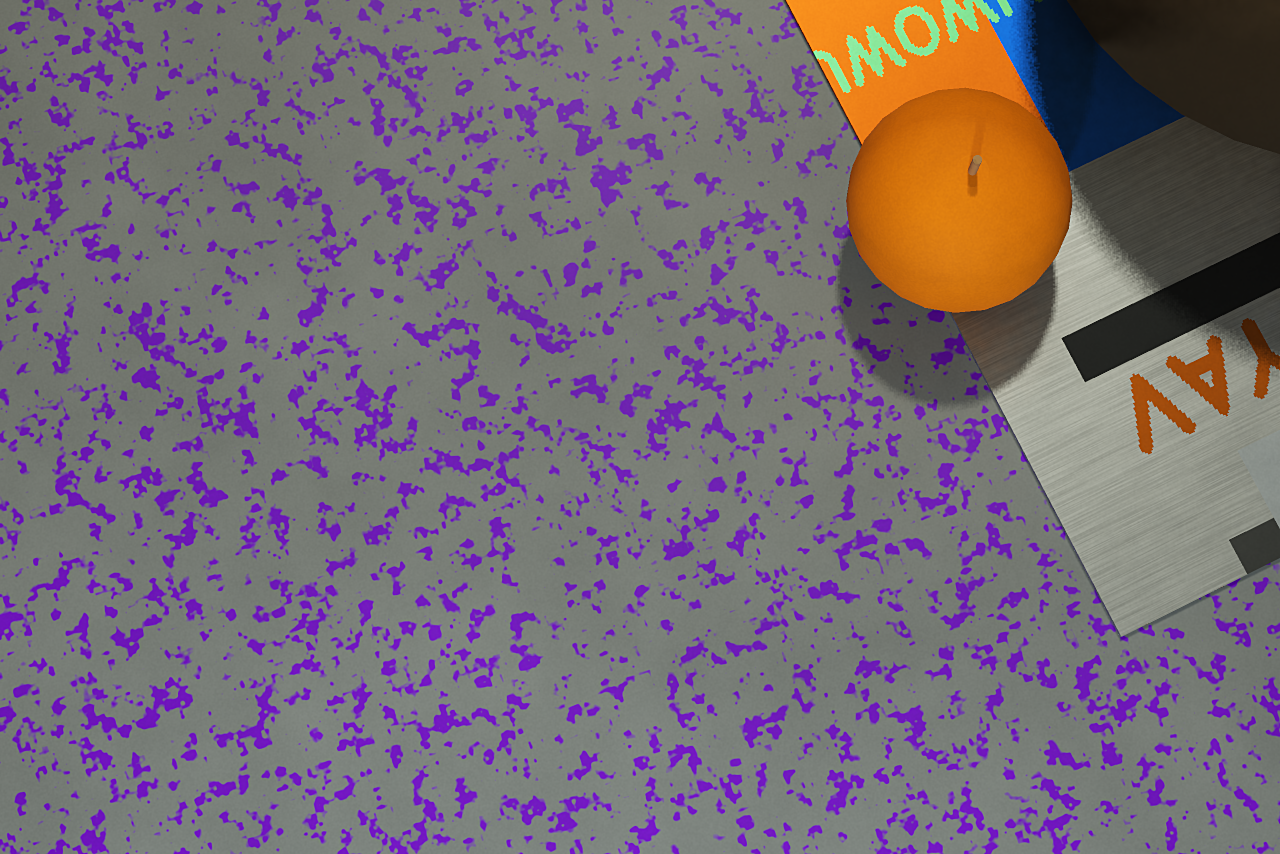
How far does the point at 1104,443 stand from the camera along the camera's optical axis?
2.257ft

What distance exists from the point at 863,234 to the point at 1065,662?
5.27 inches

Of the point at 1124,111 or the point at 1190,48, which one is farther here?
the point at 1124,111

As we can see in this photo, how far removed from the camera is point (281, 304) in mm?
698

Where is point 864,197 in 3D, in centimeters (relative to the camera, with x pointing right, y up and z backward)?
(6.1, 6.3, -65.8)

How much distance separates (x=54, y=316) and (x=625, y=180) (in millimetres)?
171

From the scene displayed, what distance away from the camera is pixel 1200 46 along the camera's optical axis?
25.88 inches

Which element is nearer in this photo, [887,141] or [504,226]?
[887,141]

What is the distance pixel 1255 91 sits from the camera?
66.4cm

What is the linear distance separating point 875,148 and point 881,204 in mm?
17

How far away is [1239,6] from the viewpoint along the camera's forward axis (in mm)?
621

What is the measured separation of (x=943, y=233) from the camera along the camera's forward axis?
2.115 feet

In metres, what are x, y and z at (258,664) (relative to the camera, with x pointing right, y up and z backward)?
(-0.108, -0.067, -0.679)

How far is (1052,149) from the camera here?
65.6 cm

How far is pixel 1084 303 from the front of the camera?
2.282 ft

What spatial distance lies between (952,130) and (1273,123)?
0.333ft

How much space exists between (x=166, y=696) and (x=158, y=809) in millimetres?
31

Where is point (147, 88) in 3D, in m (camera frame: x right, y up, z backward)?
(-0.146, 0.100, -0.711)

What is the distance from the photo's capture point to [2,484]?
68.8cm
